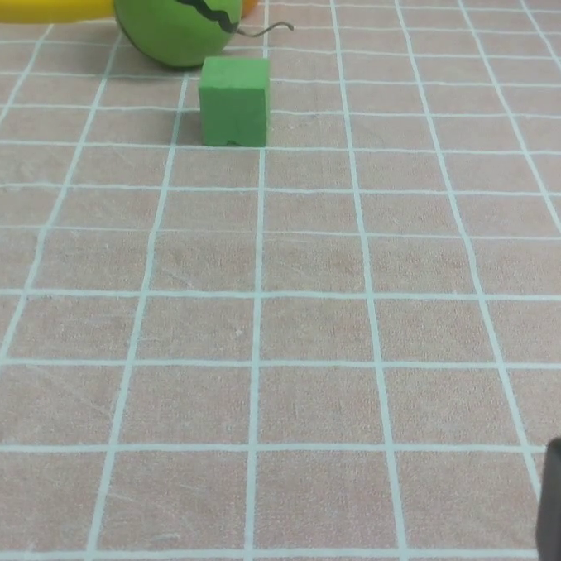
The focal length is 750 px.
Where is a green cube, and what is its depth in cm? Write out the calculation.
Pixel: (237, 77)
Endpoints: (234, 58), (234, 144)
Size in pixels = 144 - 58 = 86 px
Physical size ≈ 4.5 cm
Depth = focal length · physical size / size in pixels = 750 · 4.5 / 86 = 39.2 cm
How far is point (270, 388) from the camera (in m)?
0.282
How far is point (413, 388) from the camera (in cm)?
28.5
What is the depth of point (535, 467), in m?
0.260
